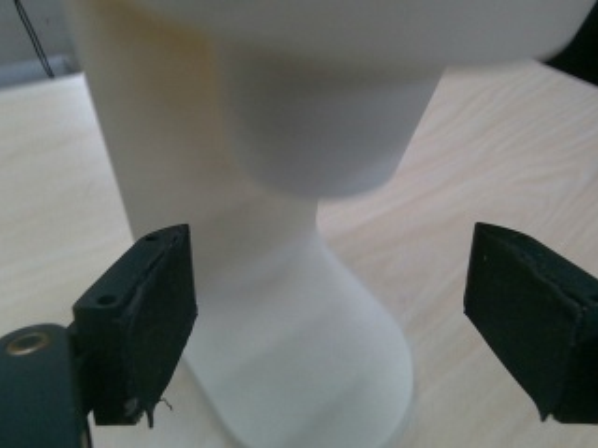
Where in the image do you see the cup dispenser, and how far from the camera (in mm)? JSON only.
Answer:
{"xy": [307, 344], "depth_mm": 211}

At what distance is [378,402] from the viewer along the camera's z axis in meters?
0.193

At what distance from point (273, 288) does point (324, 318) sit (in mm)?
34

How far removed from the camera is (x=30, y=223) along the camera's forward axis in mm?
263

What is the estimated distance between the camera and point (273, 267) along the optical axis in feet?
0.792

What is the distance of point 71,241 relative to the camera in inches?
9.99

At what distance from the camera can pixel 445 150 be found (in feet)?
1.200

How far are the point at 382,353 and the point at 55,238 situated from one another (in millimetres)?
212

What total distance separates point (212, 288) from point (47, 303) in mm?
91

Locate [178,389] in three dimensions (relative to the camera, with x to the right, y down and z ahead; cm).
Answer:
(-5.8, 8.0, 19.4)

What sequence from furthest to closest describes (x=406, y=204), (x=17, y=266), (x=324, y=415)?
(x=406, y=204) → (x=17, y=266) → (x=324, y=415)

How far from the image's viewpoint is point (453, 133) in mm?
389

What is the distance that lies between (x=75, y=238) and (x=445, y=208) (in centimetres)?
25.9

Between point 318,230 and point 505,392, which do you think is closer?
point 505,392

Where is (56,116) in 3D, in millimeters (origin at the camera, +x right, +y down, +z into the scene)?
(-218, -97, 359)

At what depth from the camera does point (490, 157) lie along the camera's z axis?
36.2 cm

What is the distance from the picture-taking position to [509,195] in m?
0.323

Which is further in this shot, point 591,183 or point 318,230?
point 591,183
